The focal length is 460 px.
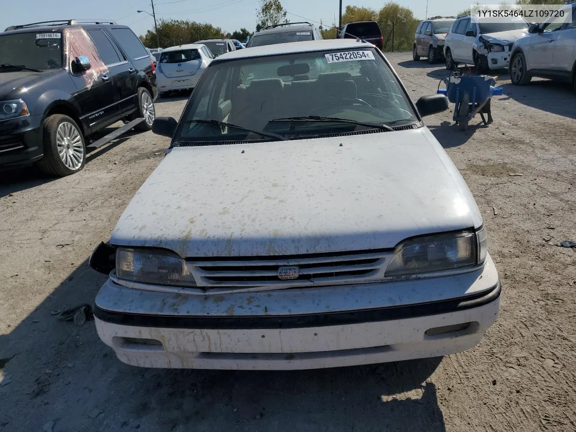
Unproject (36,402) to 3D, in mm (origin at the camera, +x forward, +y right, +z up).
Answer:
(2422, -1330, -985)

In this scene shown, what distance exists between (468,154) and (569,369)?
4190 mm

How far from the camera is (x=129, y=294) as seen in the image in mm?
2146

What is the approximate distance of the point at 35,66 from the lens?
6.58 meters

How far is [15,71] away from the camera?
641 centimetres

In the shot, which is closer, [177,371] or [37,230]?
[177,371]

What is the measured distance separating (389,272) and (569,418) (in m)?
1.06

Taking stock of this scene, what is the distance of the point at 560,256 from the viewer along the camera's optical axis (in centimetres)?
343

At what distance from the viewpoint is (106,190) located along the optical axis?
5691 millimetres

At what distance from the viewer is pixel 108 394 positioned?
7.98 ft

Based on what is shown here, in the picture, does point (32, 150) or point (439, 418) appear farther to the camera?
point (32, 150)

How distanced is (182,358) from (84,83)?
19.3 ft

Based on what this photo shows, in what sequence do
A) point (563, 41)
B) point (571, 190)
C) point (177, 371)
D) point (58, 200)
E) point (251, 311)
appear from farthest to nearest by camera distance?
point (563, 41)
point (58, 200)
point (571, 190)
point (177, 371)
point (251, 311)

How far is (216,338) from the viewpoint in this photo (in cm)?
200

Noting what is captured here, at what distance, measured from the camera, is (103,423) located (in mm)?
2244

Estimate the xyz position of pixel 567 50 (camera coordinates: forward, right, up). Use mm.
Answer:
(8789, 5352, 3170)

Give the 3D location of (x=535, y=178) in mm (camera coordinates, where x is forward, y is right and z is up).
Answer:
(5012, 2707, 406)

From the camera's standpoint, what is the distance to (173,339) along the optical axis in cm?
203

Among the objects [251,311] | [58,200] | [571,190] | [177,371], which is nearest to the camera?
[251,311]

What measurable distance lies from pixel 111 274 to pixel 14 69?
564 centimetres

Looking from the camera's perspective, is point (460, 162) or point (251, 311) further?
point (460, 162)

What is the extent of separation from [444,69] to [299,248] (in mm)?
16578

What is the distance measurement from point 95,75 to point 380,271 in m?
6.54
